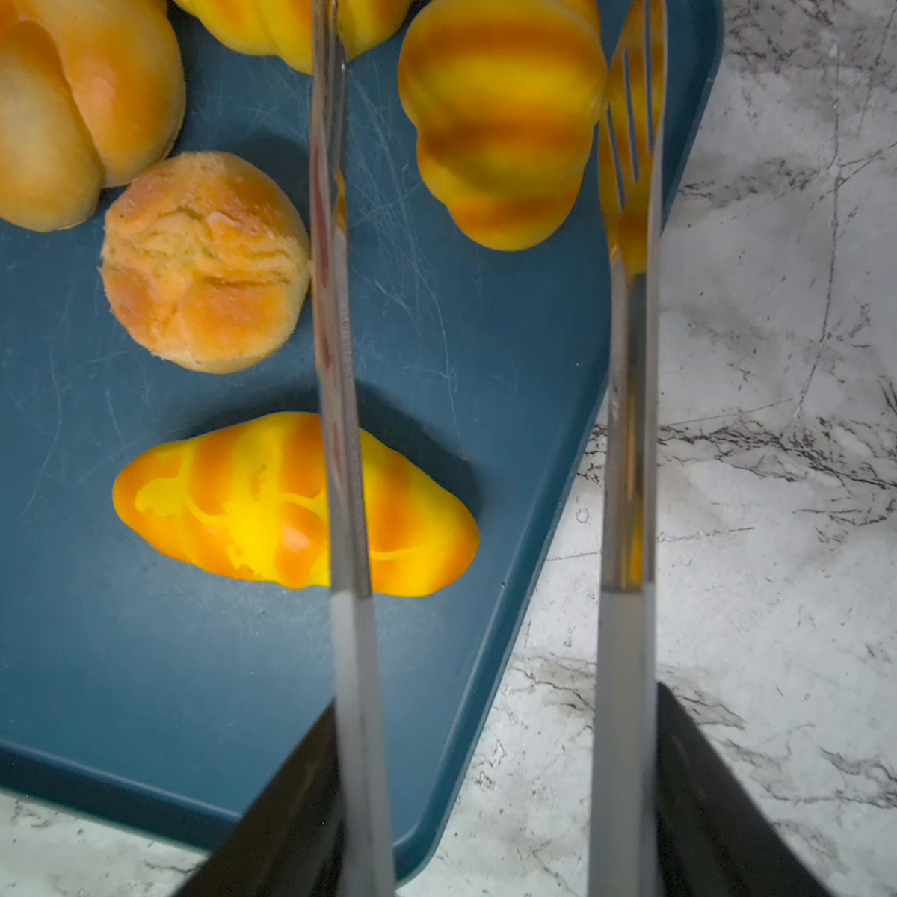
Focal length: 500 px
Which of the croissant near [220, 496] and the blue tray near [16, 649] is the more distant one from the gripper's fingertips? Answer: the blue tray
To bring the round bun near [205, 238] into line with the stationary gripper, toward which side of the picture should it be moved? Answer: right
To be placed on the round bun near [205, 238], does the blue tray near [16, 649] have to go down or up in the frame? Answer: up
